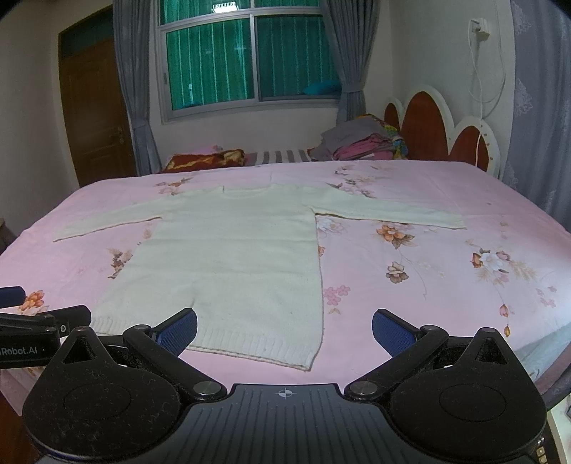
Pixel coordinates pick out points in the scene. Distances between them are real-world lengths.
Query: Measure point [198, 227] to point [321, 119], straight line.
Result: Estimated: 197.1 centimeters.
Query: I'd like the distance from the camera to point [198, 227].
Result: 57.1 centimeters.
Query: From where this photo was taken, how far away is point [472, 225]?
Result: Its depth is about 52.4 centimeters.
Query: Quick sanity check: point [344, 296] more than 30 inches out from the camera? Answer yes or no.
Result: no
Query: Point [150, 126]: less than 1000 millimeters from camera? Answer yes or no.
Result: no
